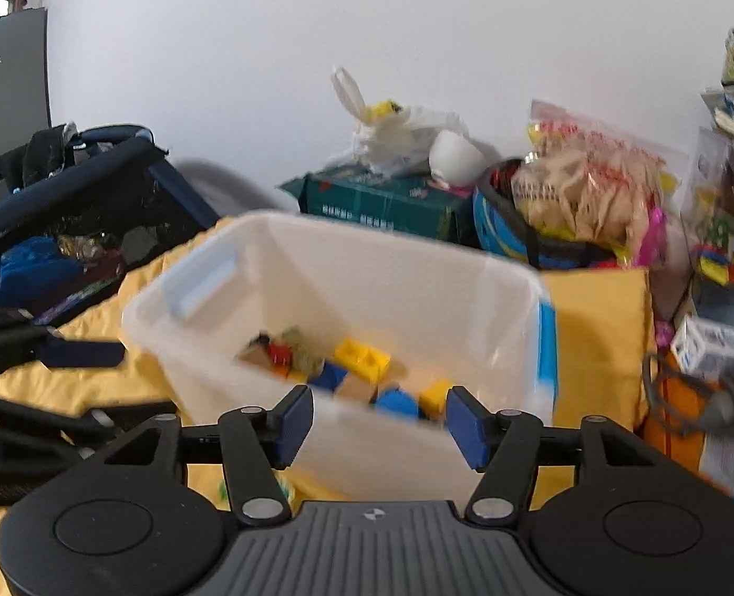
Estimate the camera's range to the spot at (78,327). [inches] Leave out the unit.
15

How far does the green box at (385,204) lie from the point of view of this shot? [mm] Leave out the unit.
560

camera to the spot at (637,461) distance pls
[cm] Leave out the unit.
6

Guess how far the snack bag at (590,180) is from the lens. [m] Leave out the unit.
0.41

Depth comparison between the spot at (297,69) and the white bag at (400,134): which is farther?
spot at (297,69)

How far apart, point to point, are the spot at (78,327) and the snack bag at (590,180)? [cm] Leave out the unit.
65

